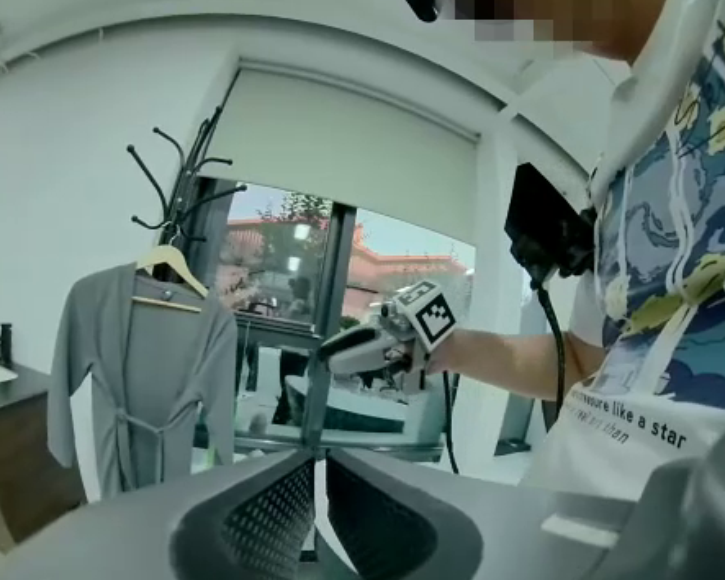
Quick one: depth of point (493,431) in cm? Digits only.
114.1

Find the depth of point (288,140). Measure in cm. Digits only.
113.3

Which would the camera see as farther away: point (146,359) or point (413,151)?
point (413,151)

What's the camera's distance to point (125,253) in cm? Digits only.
69.3

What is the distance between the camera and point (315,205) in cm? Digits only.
123.6

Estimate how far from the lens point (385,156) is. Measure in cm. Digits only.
129.8

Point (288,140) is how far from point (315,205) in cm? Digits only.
35.7

